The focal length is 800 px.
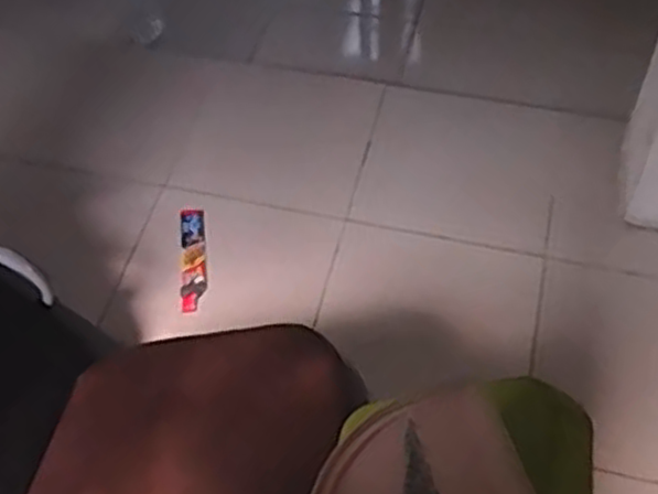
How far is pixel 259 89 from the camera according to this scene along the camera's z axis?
1884mm

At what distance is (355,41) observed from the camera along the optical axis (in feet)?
9.130

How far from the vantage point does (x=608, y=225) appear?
1.554 m

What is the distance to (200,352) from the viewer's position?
1.027 meters

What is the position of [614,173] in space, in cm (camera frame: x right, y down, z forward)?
(57.0, -14.6, 161.4)

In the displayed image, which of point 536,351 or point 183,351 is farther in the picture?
point 536,351

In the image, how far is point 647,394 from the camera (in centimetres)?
138.8

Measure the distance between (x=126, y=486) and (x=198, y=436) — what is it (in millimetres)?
108

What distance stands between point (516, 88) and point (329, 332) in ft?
3.979

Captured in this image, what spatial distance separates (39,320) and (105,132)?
1.945 ft

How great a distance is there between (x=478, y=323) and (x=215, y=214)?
564 millimetres

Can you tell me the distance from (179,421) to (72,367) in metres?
0.360

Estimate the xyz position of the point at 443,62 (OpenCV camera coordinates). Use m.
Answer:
(0.356, -0.574, 2.497)

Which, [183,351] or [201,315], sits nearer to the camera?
[183,351]

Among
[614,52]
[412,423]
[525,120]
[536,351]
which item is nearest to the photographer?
[412,423]

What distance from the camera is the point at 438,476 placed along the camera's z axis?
48.5cm

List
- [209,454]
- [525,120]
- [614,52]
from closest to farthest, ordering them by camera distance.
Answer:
[209,454] < [525,120] < [614,52]

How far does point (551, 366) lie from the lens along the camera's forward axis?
4.716ft

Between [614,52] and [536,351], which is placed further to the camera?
[614,52]

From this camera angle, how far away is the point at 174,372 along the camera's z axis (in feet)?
3.335

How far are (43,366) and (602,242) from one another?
1.035 m

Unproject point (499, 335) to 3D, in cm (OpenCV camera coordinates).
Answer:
(31.1, 16.2, 146.6)

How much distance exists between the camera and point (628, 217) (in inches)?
61.14
